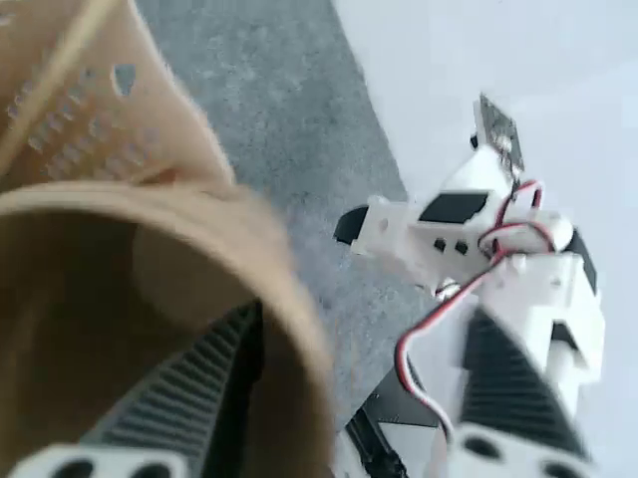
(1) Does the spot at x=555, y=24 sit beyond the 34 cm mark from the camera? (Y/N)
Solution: Y.
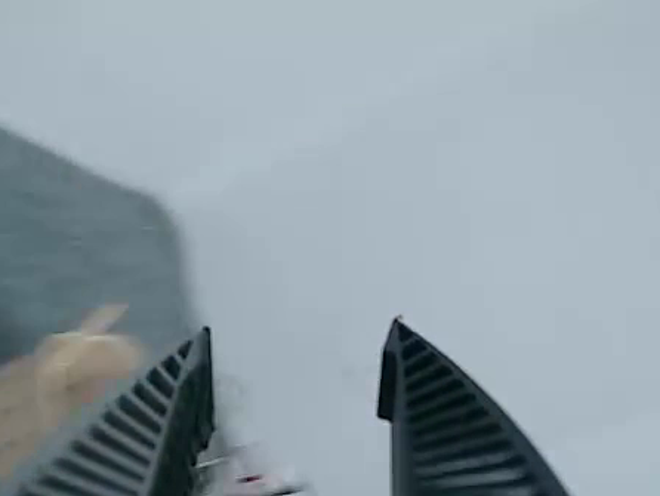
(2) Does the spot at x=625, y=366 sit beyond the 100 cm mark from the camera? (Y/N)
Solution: N.
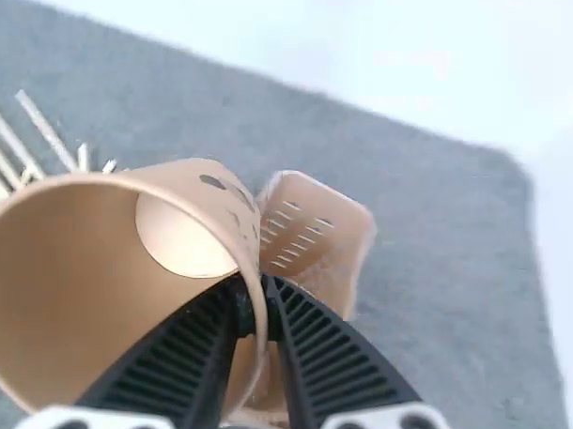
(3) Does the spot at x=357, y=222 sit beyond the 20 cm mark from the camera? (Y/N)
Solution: Y.
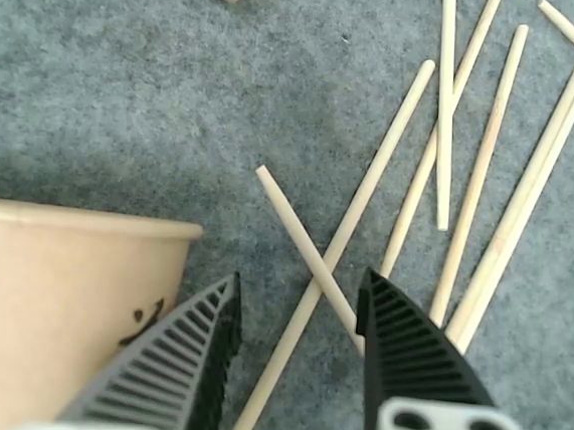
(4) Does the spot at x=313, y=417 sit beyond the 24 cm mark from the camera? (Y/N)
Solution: N.
